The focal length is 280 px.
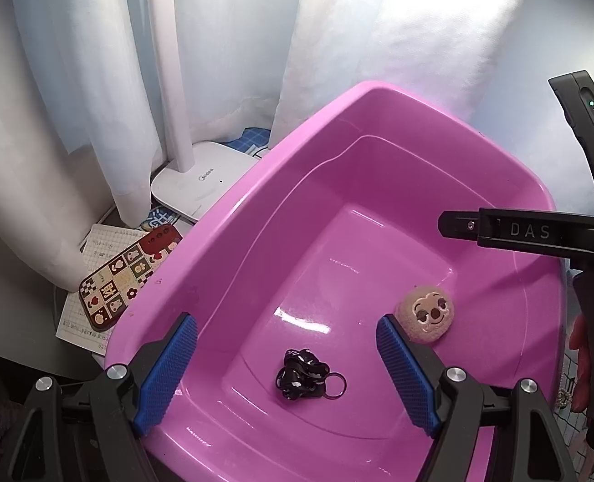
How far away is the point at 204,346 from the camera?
0.183 m

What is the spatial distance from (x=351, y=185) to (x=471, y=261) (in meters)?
0.194

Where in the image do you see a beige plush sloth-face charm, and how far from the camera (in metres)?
(426, 314), 0.275 metres

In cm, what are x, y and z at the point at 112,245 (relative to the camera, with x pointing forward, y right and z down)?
(32.1, -25.2, 0.5)

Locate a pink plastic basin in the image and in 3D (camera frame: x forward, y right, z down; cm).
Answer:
[269, 175], at (16.1, -1.6, -3.8)

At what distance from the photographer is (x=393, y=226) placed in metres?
0.377

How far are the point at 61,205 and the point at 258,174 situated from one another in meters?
0.290

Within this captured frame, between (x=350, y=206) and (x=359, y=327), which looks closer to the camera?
(x=359, y=327)

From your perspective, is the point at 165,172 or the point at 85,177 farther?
the point at 165,172

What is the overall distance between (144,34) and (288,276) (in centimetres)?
31.7

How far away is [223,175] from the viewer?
0.384 meters

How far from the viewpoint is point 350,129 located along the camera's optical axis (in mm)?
251

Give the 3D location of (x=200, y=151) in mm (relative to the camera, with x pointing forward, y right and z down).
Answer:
(396, -148, -139)

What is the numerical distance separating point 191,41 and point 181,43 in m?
0.011

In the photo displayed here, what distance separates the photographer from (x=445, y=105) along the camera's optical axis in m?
0.239

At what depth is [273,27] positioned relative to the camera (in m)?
0.311

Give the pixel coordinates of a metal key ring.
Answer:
(303, 374)

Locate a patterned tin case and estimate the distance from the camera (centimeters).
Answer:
(128, 278), 29.3 centimeters

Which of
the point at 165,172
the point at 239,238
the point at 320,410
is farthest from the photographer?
the point at 165,172

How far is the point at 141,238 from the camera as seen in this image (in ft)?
1.065

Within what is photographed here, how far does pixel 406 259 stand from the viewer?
0.359 m
